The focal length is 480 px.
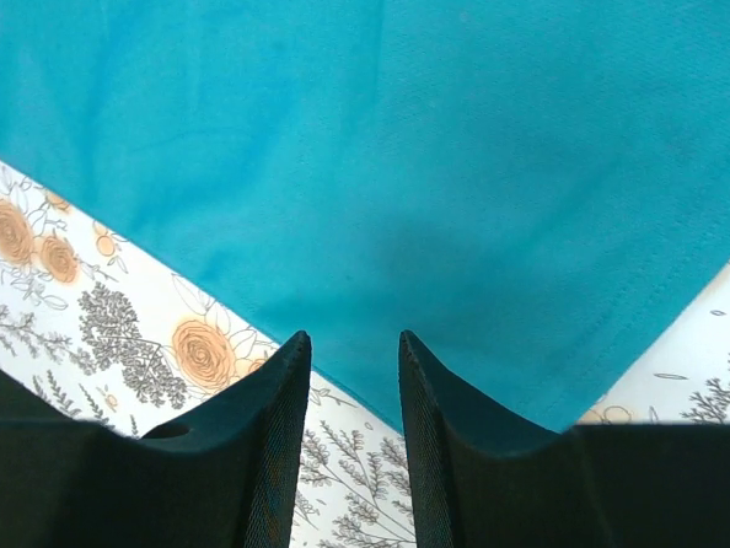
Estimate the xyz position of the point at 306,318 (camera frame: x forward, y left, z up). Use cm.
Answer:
(21.3, 2.6, -2.0)

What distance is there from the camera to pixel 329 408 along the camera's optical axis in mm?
224

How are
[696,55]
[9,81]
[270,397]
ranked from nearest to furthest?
[270,397] < [696,55] < [9,81]

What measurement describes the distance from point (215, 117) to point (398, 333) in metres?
0.117

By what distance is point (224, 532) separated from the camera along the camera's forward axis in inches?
2.41

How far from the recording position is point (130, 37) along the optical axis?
0.203 meters

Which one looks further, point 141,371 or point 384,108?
point 141,371

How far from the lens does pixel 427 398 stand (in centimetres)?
9.1

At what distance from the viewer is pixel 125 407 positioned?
287mm

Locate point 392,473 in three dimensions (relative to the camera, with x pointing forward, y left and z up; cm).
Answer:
(22.1, -1.3, -9.2)

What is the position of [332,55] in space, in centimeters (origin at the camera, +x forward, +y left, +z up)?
(17.3, 1.2, 7.8)

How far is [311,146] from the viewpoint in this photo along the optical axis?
0.187 meters

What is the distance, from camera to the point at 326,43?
0.567 ft

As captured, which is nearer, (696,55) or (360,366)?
(696,55)

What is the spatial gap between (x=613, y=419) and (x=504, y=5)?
0.145m

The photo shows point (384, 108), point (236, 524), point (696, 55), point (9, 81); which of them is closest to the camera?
point (236, 524)

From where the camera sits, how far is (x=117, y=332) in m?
0.269

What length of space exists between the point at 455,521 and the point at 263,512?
32 mm

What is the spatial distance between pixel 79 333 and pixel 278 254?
6.26 inches

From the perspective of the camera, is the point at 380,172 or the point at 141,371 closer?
the point at 380,172

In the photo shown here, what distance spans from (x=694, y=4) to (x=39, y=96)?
26.9cm

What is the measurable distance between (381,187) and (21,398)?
31.5cm

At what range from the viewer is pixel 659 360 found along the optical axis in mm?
161
